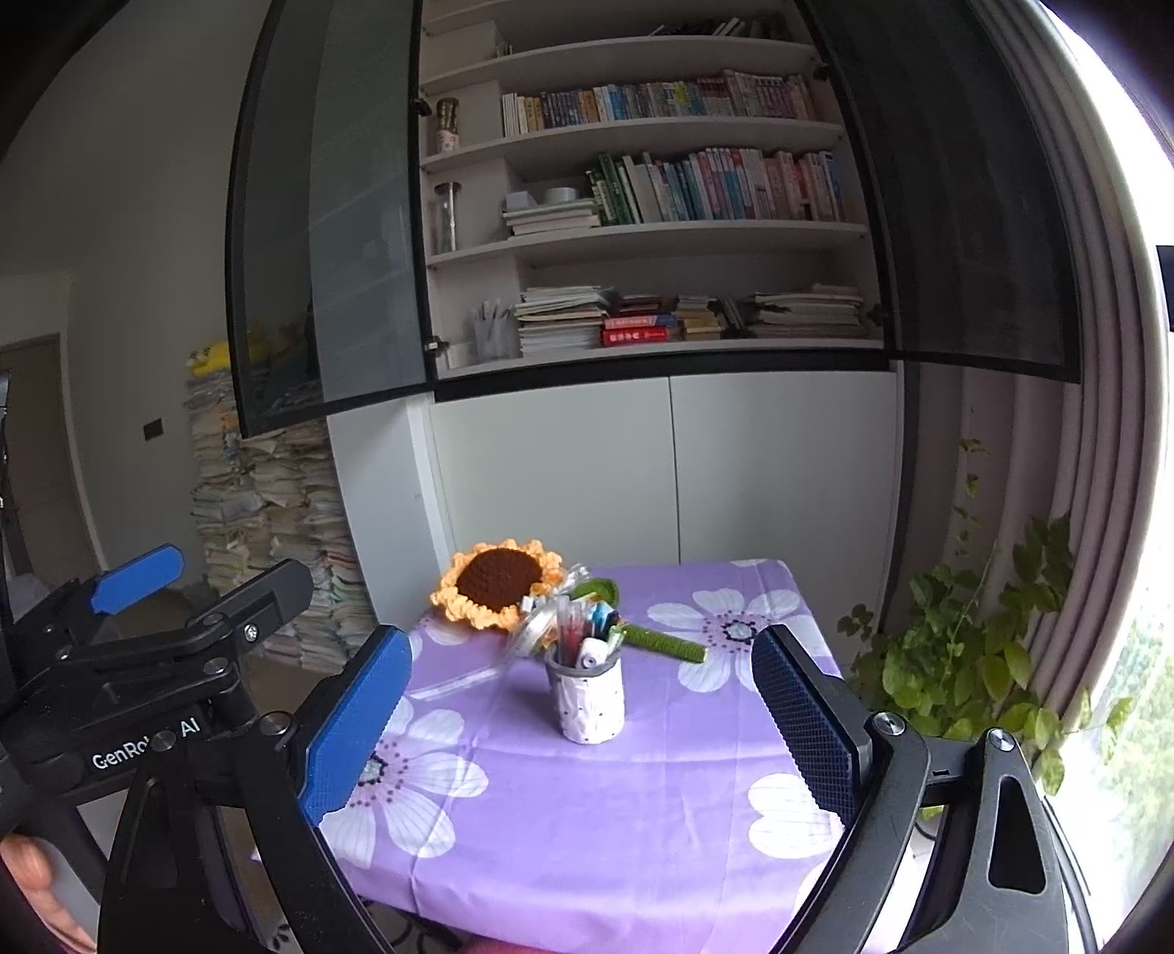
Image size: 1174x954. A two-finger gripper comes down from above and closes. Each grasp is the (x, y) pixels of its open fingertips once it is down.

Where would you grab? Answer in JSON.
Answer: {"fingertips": [[549, 638], [634, 636]]}

